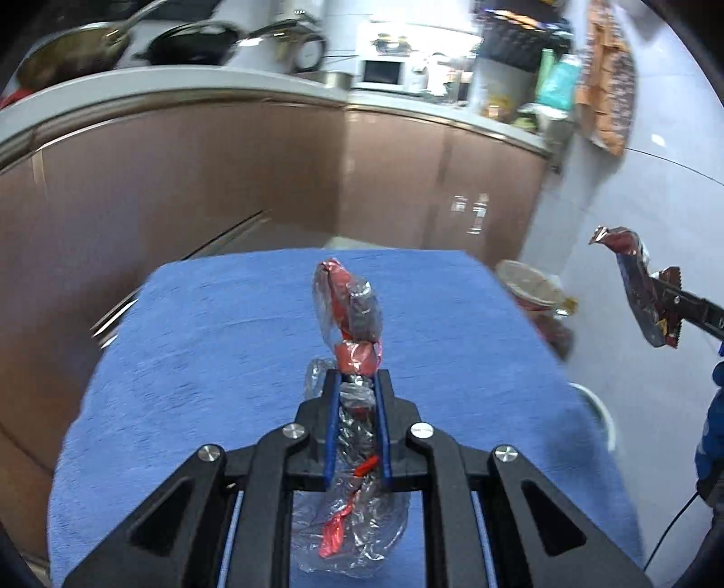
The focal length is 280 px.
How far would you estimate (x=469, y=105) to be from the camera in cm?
119.9

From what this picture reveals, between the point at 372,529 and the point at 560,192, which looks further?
the point at 560,192

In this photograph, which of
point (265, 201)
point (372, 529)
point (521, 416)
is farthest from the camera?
point (265, 201)

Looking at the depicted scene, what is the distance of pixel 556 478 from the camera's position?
0.575 feet

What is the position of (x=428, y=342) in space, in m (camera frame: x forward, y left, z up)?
(0.313, -0.081, -0.044)

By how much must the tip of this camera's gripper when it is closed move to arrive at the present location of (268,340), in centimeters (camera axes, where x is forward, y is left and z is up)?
(15.8, 9.8, -0.4)

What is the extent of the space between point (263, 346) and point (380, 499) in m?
0.224

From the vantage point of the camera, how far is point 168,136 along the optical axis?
1.048 ft

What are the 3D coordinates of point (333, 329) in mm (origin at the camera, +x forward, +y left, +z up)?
(121, 11, -11)

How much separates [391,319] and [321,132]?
32.53 inches

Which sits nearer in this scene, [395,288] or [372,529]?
[372,529]

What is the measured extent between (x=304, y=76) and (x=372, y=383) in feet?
4.852

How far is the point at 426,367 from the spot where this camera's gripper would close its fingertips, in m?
0.172

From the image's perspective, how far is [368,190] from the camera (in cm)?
118.4

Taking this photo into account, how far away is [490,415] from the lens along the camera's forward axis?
23.8 centimetres

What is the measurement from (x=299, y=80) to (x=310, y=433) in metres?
0.855

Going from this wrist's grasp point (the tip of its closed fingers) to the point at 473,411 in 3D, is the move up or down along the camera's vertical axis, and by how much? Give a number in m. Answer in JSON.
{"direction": "down", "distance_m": 0.070}

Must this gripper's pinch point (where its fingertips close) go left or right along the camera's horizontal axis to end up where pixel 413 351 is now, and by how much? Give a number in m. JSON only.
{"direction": "right", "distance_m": 0.061}

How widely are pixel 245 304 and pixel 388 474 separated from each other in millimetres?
306

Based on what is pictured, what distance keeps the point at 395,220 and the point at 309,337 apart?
104.7 centimetres

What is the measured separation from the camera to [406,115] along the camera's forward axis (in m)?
0.937

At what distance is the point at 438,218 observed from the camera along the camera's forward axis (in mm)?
1166

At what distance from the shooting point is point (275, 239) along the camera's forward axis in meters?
0.815

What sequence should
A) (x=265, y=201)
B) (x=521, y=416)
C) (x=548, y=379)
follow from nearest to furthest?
(x=521, y=416) < (x=548, y=379) < (x=265, y=201)

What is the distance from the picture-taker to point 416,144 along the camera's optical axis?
1.003m

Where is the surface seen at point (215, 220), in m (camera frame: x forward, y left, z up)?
(0.525, 0.311, 0.183)

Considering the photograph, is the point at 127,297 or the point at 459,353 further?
the point at 127,297
